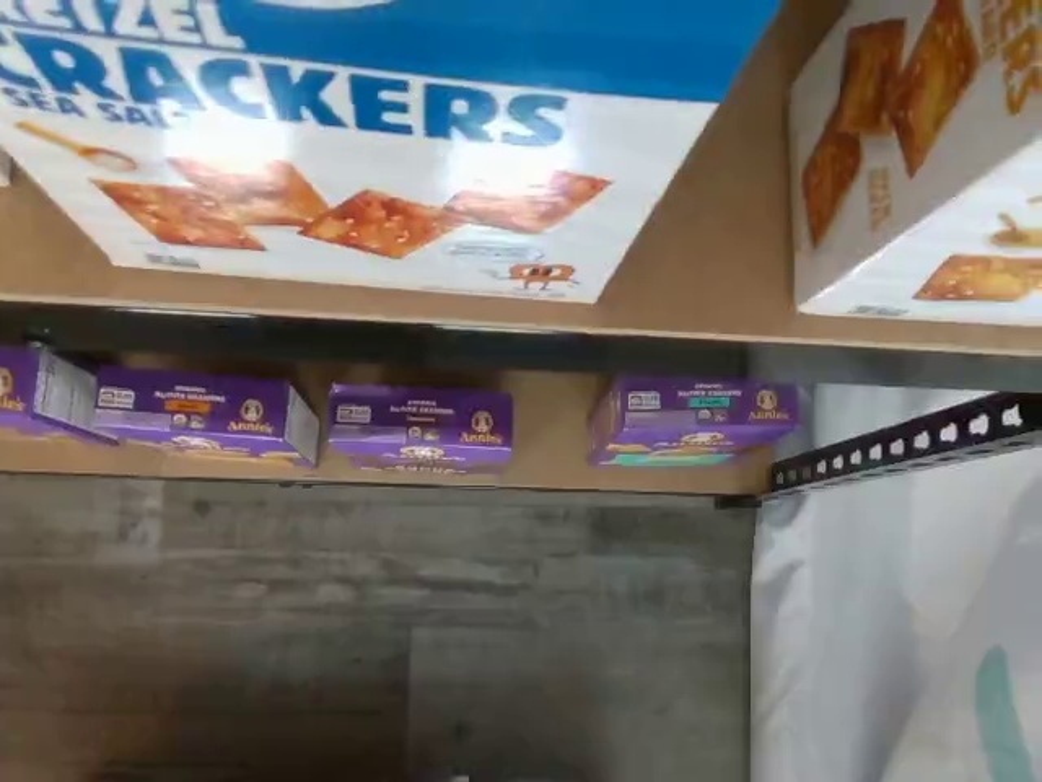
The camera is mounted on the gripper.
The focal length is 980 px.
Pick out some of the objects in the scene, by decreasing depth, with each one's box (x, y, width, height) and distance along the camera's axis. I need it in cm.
- purple snack box: [591, 376, 208, 90]; 75.9 cm
- purple snack box: [329, 384, 184, 90]; 74.1 cm
- purple snack box: [0, 347, 116, 98]; 73.9 cm
- purple snack box: [94, 367, 225, 99]; 72.8 cm
- pretzel cracker box: [790, 0, 252, 326]; 22.4 cm
- pretzel cracker box: [0, 0, 782, 303]; 18.9 cm

